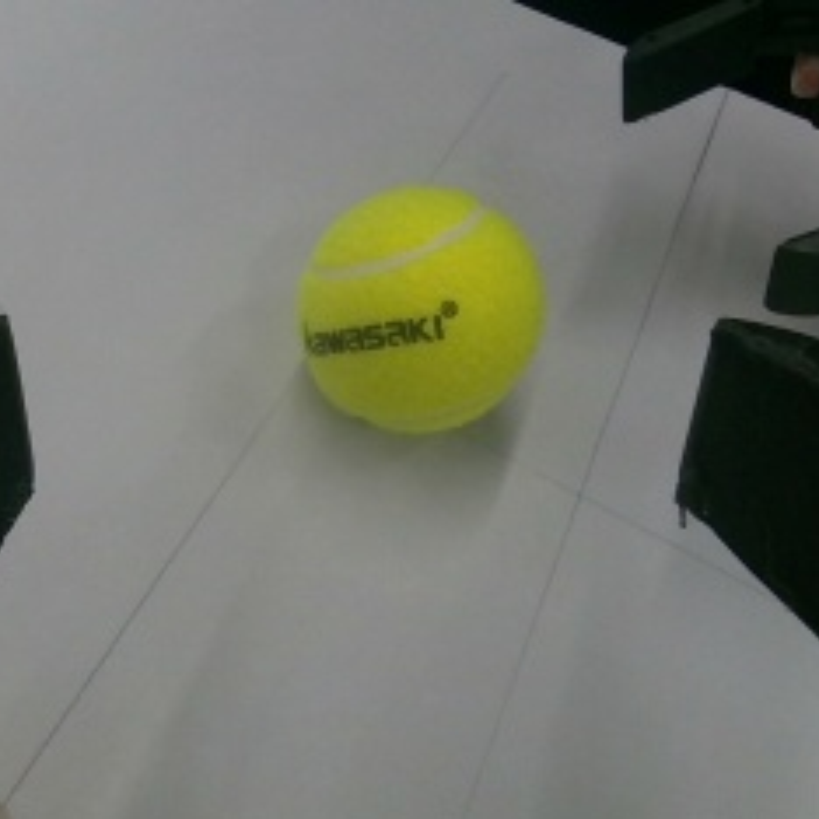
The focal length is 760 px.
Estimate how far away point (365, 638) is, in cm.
19.6
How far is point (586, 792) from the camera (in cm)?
18.4
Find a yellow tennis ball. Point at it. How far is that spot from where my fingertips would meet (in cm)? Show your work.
Where the fingertips would meet: at (341, 387), depth: about 10.8 cm
Yellow tennis ball: at (421, 309), depth: about 18.1 cm
Ahead = object depth - fingertip depth = 18.1 - 10.8 = 7.3 cm
Right of the fingertips: about 2.2 cm
Down from the fingertips: about -2.2 cm
Distance = sqrt(ahead^2 + right^2 + down^2) = sqrt(7.3^2 + 2.2^2 + (-2.2)^2) = 7.9 cm
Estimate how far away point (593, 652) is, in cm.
20.3
